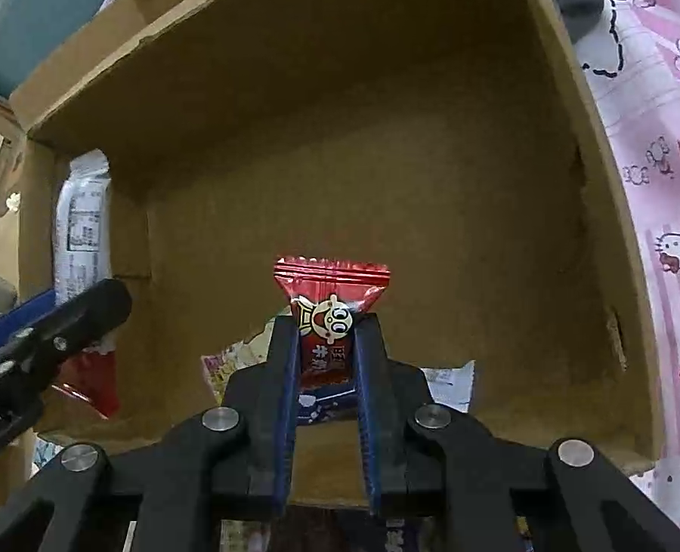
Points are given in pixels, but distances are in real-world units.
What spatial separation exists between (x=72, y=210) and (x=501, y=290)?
0.614 feet

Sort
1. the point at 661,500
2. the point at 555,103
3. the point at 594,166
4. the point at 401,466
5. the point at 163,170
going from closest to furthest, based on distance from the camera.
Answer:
1. the point at 401,466
2. the point at 594,166
3. the point at 661,500
4. the point at 555,103
5. the point at 163,170

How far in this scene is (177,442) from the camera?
76mm

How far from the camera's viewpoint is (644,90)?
181 mm

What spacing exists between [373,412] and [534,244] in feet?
0.462

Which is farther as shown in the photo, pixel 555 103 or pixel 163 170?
pixel 163 170

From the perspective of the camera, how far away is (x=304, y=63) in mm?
209

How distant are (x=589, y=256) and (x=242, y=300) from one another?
0.186 meters

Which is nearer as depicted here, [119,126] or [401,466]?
[401,466]

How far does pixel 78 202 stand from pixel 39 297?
1.97 inches

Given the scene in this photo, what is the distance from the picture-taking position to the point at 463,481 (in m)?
0.067

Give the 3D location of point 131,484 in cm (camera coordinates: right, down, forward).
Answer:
(-3.5, 3.7, 6.9)

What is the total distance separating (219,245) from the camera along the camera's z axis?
0.278 metres

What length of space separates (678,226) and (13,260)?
210.8 centimetres

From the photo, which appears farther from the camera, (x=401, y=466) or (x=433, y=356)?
(x=433, y=356)

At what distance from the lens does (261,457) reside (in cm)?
7.7

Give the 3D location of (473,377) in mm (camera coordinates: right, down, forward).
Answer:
(59, 46, 199)

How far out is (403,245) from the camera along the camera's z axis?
0.736ft

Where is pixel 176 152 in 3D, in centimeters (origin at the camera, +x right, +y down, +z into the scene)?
(-10.7, -7.9, 28.4)

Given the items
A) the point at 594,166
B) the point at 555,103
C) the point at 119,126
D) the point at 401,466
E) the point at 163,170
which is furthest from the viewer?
the point at 163,170

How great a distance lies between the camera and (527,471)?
0.072m

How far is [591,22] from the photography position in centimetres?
20.2

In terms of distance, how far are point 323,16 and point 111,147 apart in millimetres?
166
